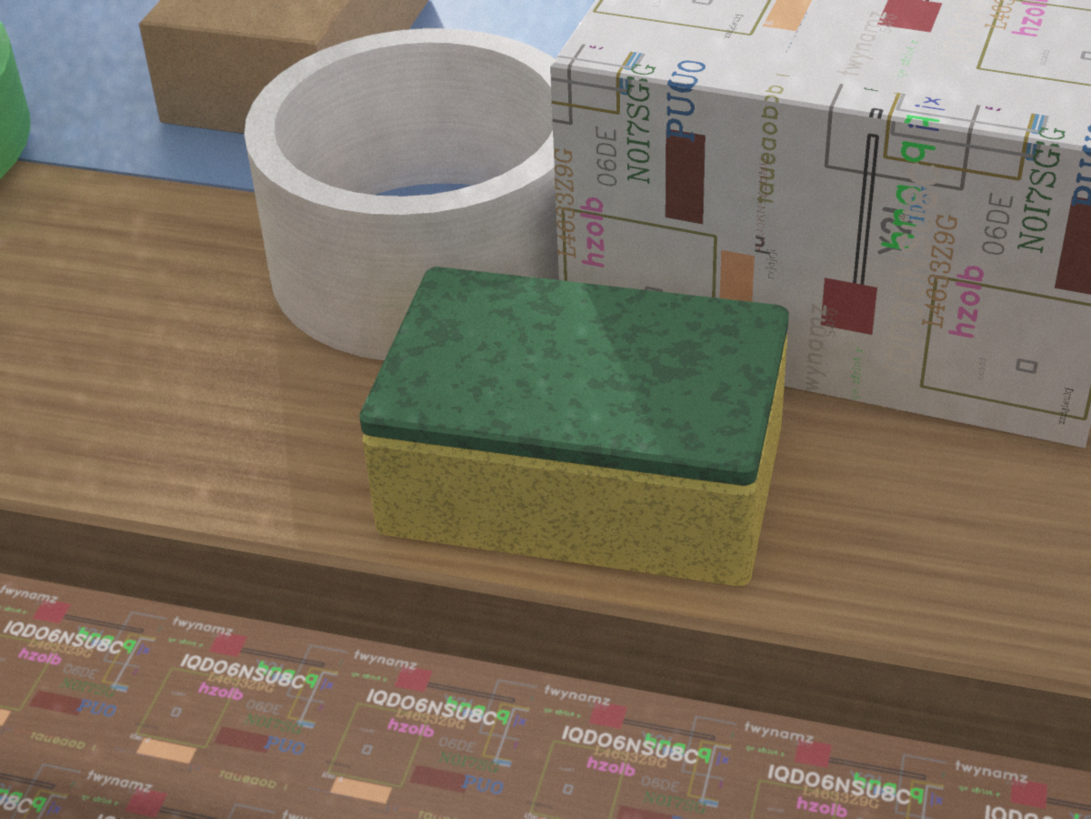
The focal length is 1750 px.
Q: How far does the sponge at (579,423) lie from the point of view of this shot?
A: About 39 centimeters
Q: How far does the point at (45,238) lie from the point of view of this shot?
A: About 52 centimeters
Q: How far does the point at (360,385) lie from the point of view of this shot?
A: About 46 centimeters
